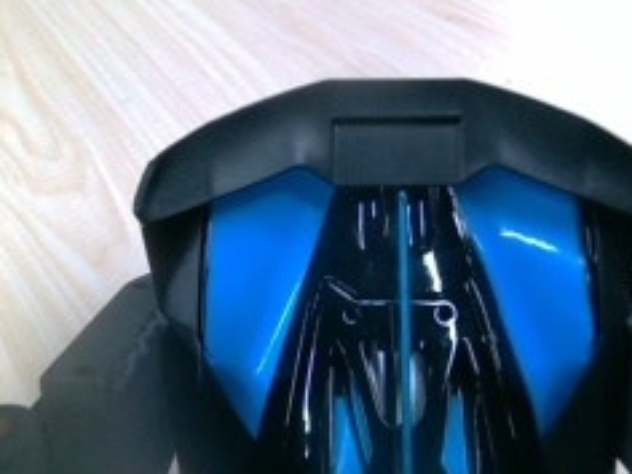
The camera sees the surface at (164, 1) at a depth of 0.398 m.
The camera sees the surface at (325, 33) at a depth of 0.358 m.
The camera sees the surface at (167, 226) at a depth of 0.079 m.
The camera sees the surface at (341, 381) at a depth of 0.074 m.
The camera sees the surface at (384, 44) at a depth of 0.345 m.
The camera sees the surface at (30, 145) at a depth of 0.328 m.
